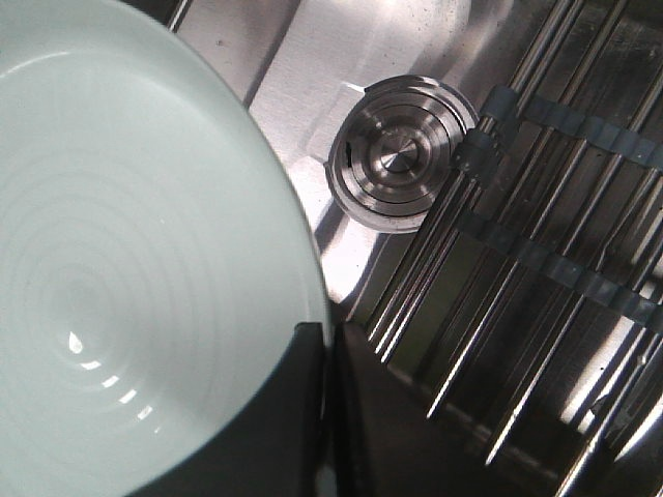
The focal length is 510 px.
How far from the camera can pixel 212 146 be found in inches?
5.29

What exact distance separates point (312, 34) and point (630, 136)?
0.300m

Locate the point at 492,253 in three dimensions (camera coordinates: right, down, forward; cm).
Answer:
(11.4, 1.5, 36.5)

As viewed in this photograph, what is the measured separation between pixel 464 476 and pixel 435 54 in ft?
1.365

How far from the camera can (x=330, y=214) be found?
446mm

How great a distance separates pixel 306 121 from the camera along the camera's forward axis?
0.465m

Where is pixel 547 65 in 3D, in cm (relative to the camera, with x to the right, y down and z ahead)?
(13.8, -10.7, 33.2)

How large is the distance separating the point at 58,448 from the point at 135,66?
11.5 centimetres

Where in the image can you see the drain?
(398, 155)

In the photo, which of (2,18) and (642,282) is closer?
(2,18)

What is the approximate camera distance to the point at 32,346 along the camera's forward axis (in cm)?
15.7

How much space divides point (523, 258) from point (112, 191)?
290mm

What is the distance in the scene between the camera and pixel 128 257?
0.146m

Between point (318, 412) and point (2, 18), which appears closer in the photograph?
point (318, 412)

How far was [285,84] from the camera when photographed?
1.561 feet

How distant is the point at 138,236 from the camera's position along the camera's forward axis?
14.4 cm

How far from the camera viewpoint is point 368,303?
1.394 ft

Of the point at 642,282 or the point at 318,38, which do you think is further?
the point at 318,38
